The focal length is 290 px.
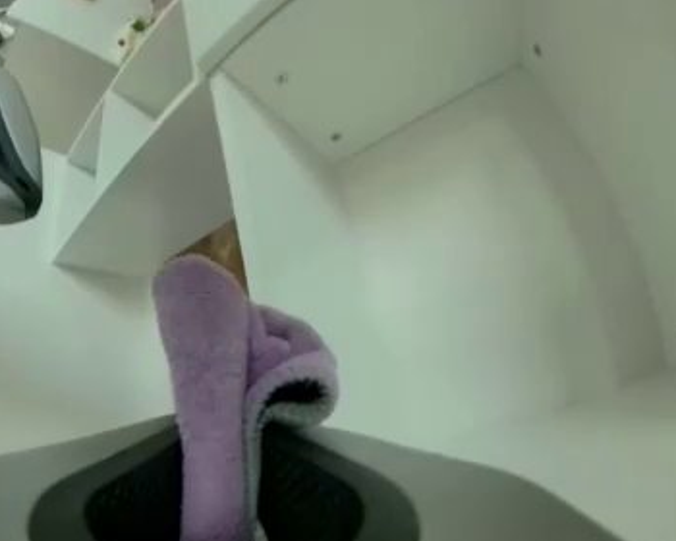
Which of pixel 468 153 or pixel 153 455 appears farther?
pixel 468 153

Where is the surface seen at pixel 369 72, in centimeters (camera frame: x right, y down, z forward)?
(4.9, -21.6, 30.2)

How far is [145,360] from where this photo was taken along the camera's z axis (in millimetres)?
535

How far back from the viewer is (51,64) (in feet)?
1.917

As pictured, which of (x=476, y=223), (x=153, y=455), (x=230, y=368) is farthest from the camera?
(x=476, y=223)

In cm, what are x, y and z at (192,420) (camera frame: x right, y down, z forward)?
(-4.0, 4.5, 7.2)

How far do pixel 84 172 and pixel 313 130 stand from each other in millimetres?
600

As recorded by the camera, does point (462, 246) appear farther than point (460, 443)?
Yes

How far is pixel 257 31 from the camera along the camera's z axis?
0.692 ft

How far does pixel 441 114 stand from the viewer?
0.394m

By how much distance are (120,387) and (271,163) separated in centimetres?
55.4

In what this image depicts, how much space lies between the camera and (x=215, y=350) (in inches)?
3.21

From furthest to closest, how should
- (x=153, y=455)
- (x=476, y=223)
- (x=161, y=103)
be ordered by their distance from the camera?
(x=161, y=103)
(x=476, y=223)
(x=153, y=455)

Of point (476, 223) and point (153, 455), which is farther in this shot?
point (476, 223)

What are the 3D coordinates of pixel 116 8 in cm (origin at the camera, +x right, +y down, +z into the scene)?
(-92.9, -132.5, 84.0)

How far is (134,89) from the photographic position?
411mm

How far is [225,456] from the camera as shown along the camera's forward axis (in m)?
0.071

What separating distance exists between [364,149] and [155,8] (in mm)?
1783

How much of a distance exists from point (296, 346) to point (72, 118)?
1.479 metres

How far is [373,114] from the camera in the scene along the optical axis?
0.370 metres

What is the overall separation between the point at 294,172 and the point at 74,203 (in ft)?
1.876

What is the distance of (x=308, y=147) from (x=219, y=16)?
0.186 meters

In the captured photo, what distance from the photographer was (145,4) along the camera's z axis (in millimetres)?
1071
